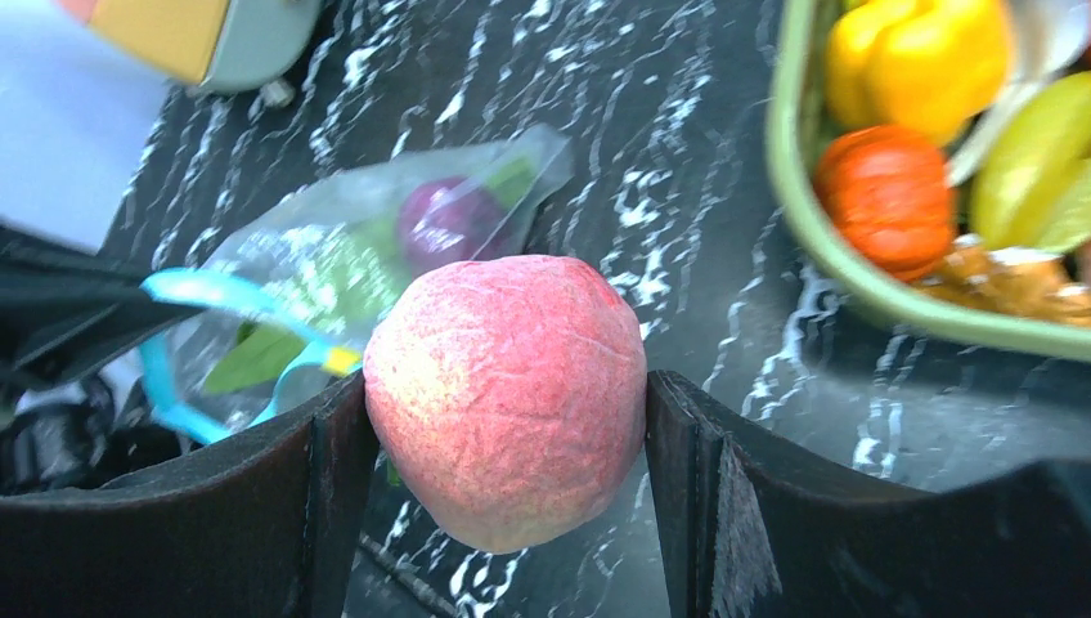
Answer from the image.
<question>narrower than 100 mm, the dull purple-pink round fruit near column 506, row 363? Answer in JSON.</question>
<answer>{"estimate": true}</answer>
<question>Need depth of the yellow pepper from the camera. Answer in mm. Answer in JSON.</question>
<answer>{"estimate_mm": 245}</answer>
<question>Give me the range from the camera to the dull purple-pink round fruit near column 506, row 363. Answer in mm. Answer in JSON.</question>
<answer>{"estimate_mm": 115}</answer>
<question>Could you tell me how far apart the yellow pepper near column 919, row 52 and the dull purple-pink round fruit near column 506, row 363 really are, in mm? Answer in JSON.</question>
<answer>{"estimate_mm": 252}</answer>
